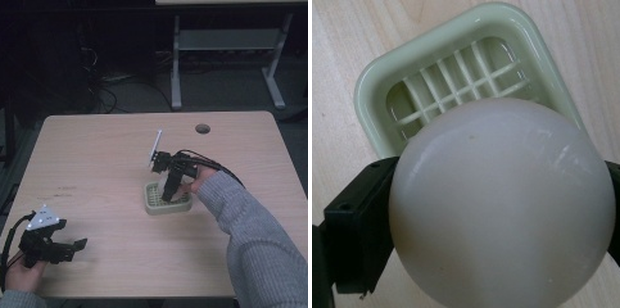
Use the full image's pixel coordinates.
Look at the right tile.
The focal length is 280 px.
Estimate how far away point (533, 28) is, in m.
0.112
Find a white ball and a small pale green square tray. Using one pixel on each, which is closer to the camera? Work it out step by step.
White ball: at (502, 198), depth ≈ 7.1 cm
Small pale green square tray: at (370, 80), depth ≈ 11.8 cm
Depths: 7.1 < 11.8
Answer: white ball
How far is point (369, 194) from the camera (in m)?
0.073
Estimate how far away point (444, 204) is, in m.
0.073
